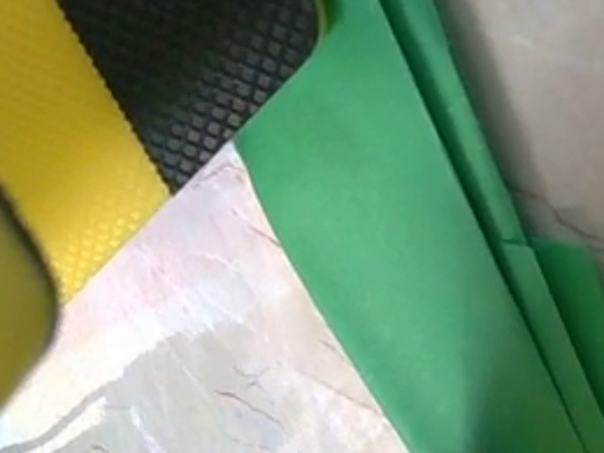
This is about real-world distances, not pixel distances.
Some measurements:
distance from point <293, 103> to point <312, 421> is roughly 2 inches
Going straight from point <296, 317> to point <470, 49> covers 2 inches.
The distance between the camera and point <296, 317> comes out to 5 inches.
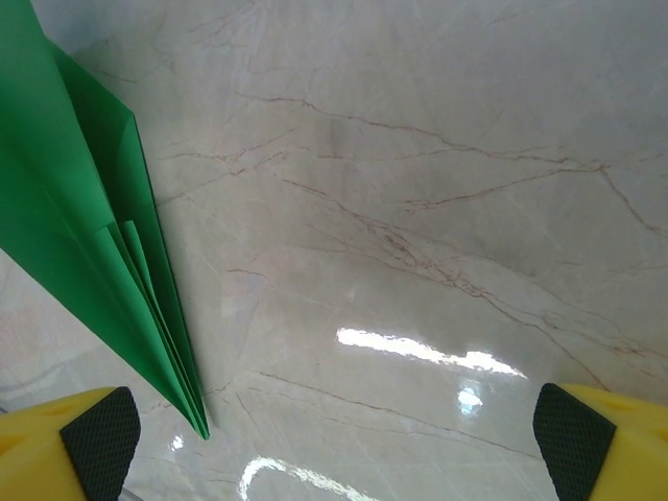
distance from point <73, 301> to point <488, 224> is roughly 6 inches
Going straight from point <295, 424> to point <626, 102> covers 5 inches.
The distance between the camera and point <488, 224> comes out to 4 inches.
